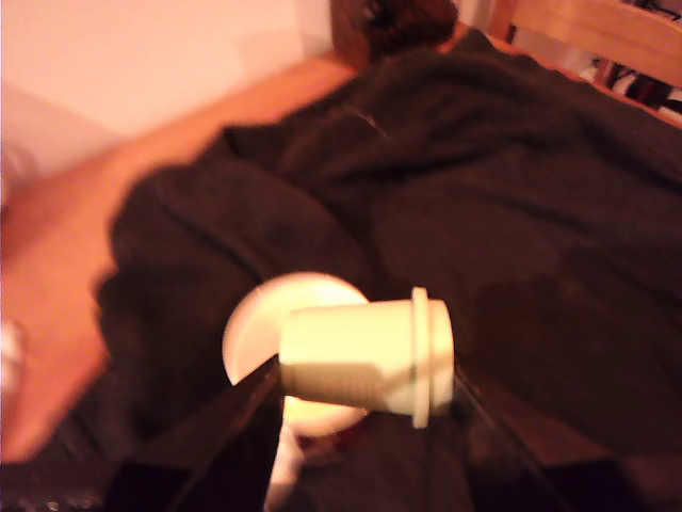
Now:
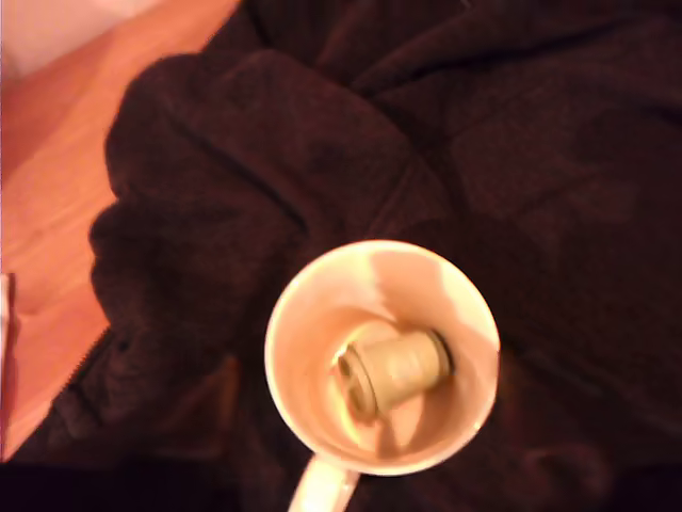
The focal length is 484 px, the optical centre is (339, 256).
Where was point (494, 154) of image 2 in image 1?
[404, 236]
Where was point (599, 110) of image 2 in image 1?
[477, 207]
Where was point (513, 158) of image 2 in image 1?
[417, 239]
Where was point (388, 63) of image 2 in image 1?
[327, 173]
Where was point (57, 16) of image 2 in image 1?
[75, 134]
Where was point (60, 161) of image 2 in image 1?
[68, 241]
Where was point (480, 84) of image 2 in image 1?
[394, 189]
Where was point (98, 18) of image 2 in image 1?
[108, 137]
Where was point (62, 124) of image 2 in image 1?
[72, 213]
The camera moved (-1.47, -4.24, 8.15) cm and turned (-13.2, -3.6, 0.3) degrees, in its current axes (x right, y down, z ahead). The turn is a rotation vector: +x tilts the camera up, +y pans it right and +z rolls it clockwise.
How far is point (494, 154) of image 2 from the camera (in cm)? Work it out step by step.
Match in image 1: (404, 236)
Lens distortion: small
With the camera's turn undone = (404, 236) rotated by (13.2, 3.6, -0.3) degrees = (438, 120)
Disparity in x = 438 - 494 = -56 px
Pixels from centre = 438 - 339 = 99 px
Depth = (focal length * move right - pixels from centre * move ahead) / disparity = (484 * (-1.47) - 99 * 8.15) / (-56) = (-711.48 - 806.85) / (-56) = -1518.33 / (-56) = 27.1 cm
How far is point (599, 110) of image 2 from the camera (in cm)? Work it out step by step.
Match in image 1: (477, 207)
Lens distortion: small
With the camera's turn undone = (477, 207) rotated by (13.2, 3.6, -0.3) degrees = (518, 86)
Disparity in x = 518 - 599 = -81 px
Pixels from centre = 518 - 339 = 179 px
Depth = (focal length * move right - pixels from centre * move ahead) / disparity = (484 * (-1.47) - 179 * 8.15) / (-81) = (-711.48 - 1458.85) / (-81) = -2170.33 / (-81) = 26.8 cm
